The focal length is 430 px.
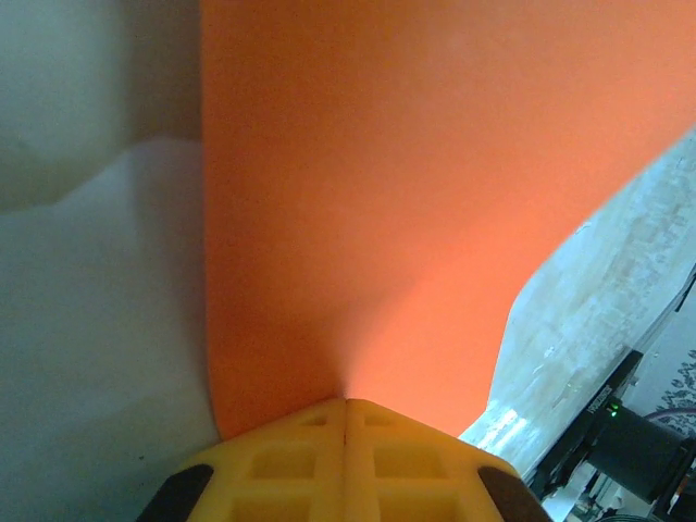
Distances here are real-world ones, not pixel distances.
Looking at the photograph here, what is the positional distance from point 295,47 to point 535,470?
14.69 inches

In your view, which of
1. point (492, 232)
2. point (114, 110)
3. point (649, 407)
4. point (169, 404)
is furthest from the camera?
point (649, 407)

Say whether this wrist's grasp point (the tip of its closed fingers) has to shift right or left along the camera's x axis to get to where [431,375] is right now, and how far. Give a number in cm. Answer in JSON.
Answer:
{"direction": "right", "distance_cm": 2.4}

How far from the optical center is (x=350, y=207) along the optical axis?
0.228ft

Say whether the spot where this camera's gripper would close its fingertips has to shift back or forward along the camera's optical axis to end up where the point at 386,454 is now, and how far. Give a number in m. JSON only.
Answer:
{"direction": "back", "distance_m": 0.021}

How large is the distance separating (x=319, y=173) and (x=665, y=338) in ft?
2.40

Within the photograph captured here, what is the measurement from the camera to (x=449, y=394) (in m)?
0.13

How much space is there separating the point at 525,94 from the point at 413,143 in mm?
34

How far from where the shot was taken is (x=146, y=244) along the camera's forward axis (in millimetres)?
49

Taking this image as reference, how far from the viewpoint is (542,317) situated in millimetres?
168

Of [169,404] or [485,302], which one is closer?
[169,404]

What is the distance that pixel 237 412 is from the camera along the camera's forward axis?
0.07m

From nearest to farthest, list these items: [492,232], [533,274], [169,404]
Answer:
[169,404], [492,232], [533,274]

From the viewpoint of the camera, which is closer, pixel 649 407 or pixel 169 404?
pixel 169 404

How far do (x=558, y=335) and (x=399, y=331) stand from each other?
135mm

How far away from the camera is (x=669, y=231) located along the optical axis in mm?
283

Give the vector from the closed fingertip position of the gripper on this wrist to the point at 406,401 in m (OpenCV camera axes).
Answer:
(0.017, 0.003, 0.021)

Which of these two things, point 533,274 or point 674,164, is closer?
point 533,274

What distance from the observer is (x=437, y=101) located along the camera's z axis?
7.2cm

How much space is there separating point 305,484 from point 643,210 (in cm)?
22.1

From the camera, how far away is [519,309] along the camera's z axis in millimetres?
146

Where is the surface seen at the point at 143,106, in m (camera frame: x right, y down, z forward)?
(-0.020, -0.016, 0.043)

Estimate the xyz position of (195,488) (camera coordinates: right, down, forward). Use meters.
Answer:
(-0.020, 0.031, 0.059)

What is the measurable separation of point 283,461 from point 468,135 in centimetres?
6.9

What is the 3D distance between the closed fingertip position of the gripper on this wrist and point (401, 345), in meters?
0.02

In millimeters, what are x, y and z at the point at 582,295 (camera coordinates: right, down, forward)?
(112, 14, 196)

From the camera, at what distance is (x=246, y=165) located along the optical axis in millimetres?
54
